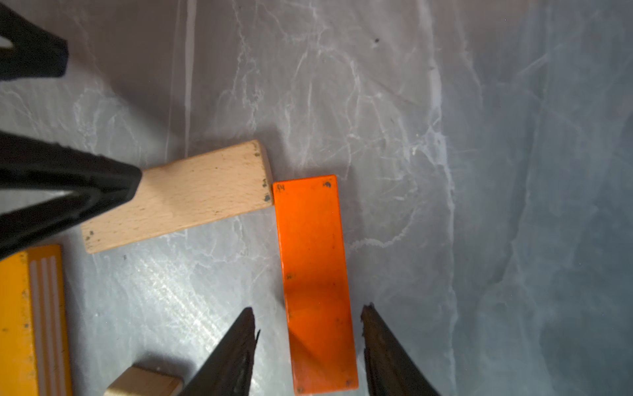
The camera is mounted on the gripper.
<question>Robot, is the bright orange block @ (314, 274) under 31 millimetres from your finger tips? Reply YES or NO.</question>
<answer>YES.</answer>
